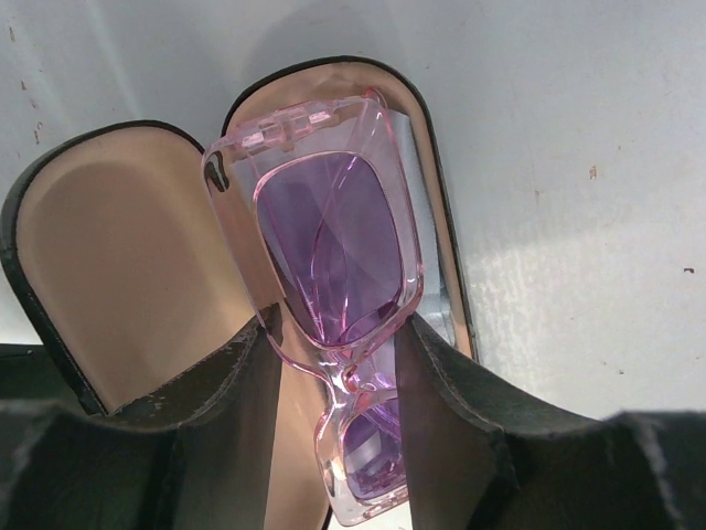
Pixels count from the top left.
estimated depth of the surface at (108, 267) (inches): 4.7
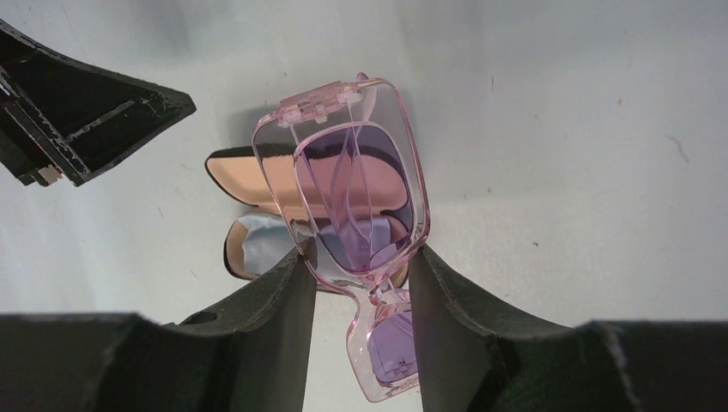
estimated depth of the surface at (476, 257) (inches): 10.2
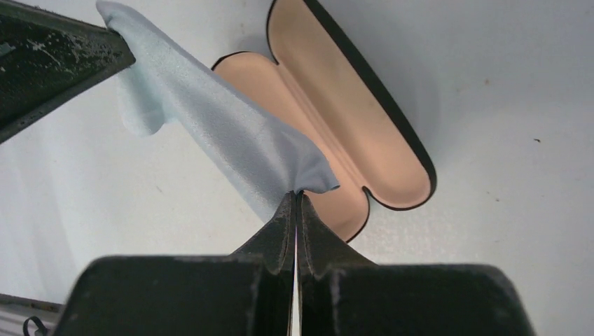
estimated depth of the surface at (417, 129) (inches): 8.1
